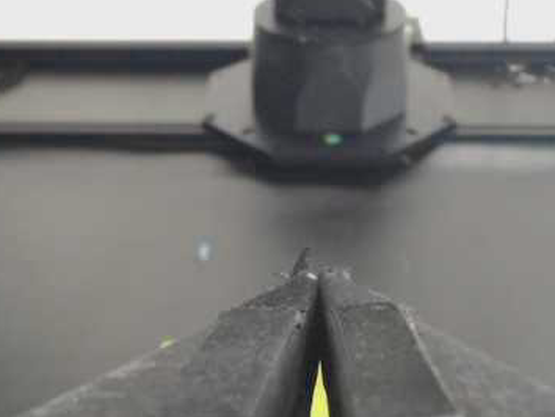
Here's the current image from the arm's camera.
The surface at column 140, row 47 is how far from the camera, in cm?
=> 102.7 cm
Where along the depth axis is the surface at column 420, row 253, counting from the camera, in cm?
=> 70.5 cm
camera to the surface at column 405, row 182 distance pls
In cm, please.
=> 80.2 cm
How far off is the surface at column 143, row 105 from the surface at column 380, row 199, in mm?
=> 281 mm
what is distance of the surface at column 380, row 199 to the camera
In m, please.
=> 0.775 m
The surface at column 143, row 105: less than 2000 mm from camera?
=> yes
